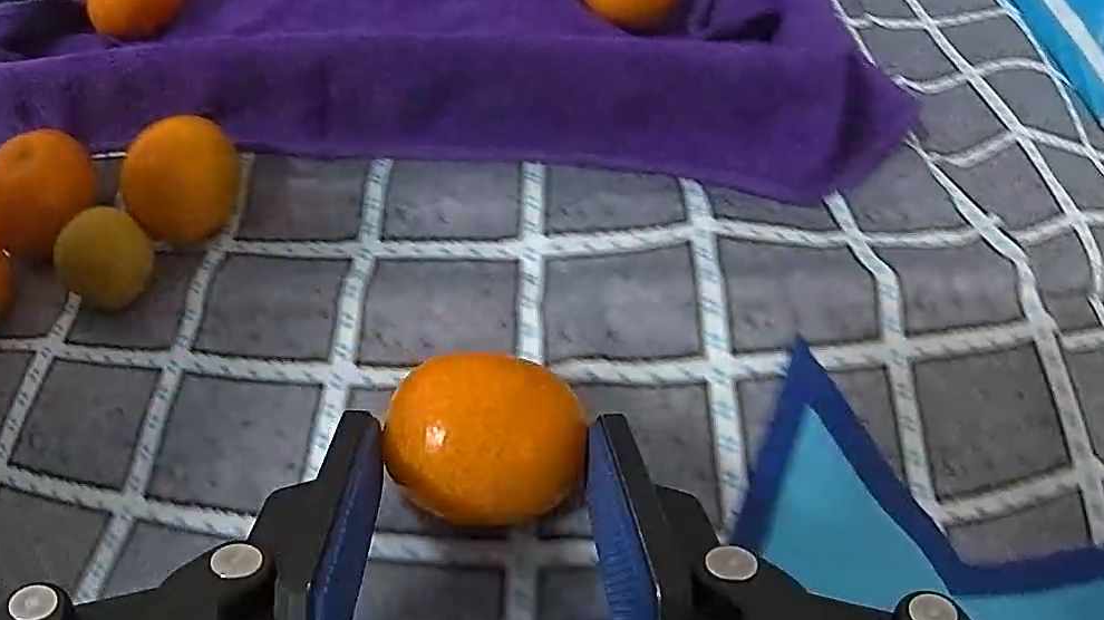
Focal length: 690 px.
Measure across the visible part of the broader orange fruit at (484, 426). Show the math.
Real span ≈ 3.0 cm
Opposite edges: (484, 354), (484, 525)
Span in the image = 525 - 354 = 171 px
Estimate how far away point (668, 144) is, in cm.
17.2
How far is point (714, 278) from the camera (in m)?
0.153
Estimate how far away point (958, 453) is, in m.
0.118
